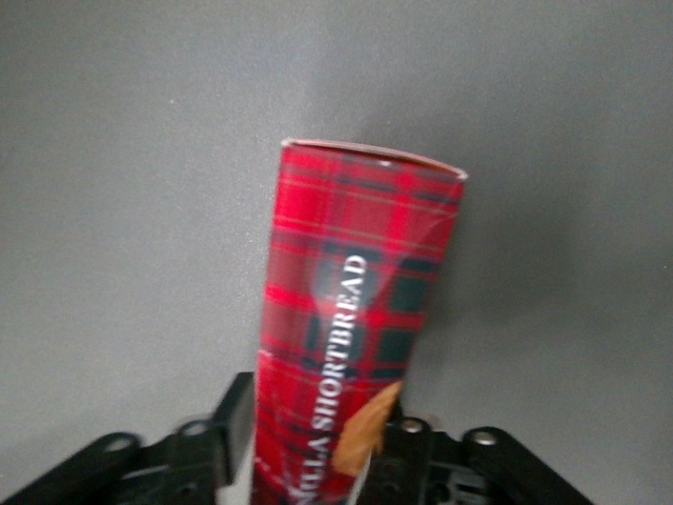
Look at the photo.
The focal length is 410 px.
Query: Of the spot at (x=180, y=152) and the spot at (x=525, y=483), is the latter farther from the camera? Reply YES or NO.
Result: NO
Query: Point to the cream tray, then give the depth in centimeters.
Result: I can't see the cream tray here.
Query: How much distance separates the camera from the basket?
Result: I don't see the basket anywhere in the frame.
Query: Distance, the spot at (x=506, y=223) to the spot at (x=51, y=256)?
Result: Around 22.5 cm.
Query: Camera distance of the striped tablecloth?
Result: I don't see a striped tablecloth.
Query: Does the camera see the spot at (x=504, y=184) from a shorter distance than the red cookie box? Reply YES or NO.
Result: NO
